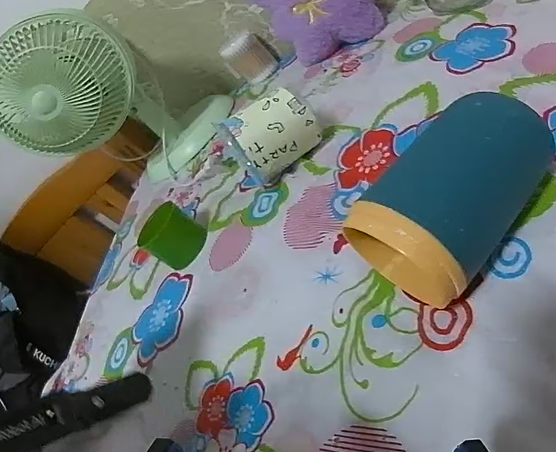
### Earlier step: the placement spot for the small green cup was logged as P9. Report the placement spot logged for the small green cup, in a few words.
Spot P9

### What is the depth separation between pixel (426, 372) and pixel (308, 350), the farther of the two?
55 mm

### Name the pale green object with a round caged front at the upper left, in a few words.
An electric fan

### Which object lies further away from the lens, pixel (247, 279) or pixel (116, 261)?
pixel (116, 261)

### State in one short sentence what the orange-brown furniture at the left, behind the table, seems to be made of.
It seems to be made of wood.

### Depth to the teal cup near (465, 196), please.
167 mm

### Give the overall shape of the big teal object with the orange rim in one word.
Cylinder

